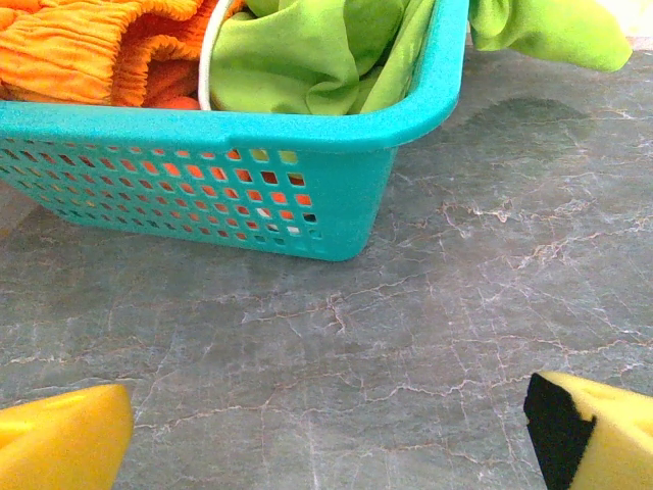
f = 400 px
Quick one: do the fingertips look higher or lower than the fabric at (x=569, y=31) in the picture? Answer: Lower
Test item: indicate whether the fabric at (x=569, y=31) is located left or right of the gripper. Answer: Right
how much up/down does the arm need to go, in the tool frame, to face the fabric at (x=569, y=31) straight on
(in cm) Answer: 8.4 centimeters up
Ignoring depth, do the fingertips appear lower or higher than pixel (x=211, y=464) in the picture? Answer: Higher
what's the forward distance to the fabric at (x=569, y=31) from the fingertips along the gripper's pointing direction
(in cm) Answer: Around 19.6 centimeters
